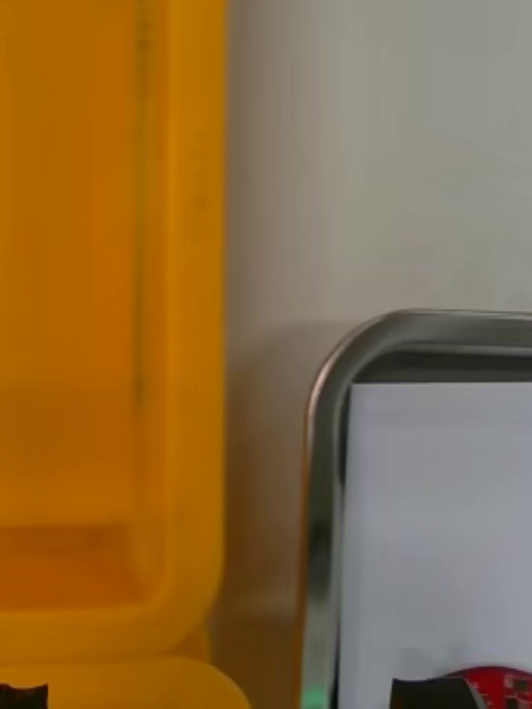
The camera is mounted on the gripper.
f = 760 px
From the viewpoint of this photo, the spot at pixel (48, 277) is 26.3 cm away.
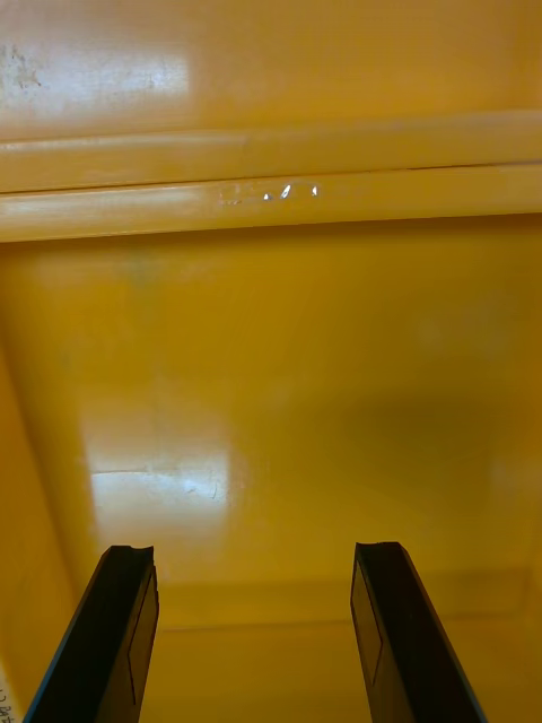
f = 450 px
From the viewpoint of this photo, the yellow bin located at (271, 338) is 22.7 cm away.
